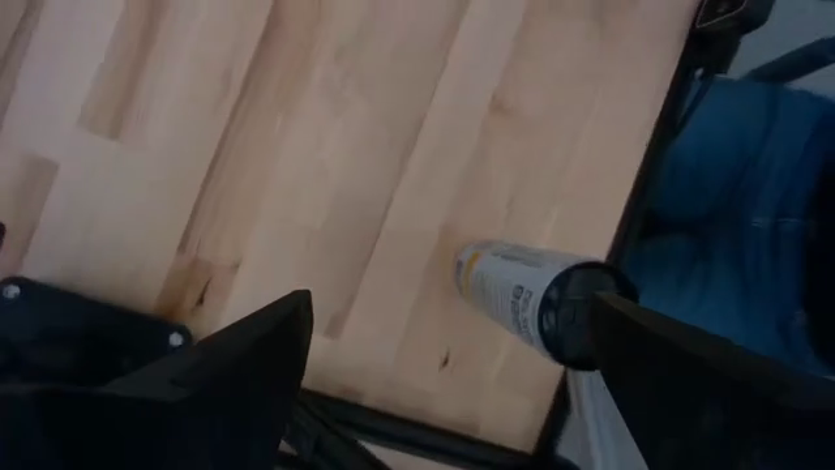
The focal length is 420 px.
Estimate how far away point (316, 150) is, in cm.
32.9
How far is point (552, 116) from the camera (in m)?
0.364
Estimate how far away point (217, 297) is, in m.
0.323
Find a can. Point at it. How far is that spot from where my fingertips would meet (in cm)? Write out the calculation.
Where the fingertips would meet: at (459, 313), depth ≈ 11.0 cm
Can: at (531, 286), depth ≈ 21.6 cm
Forward = object depth − fingertip depth = 21.6 − 11.0 = 10.6 cm
Right of the fingertips ≈ 4.7 cm
Down from the fingertips ≈ 0.5 cm
Total distance = √(forward² + right² + down²) = √(10.6² + 4.7² + 0.5²) = 11.6 cm
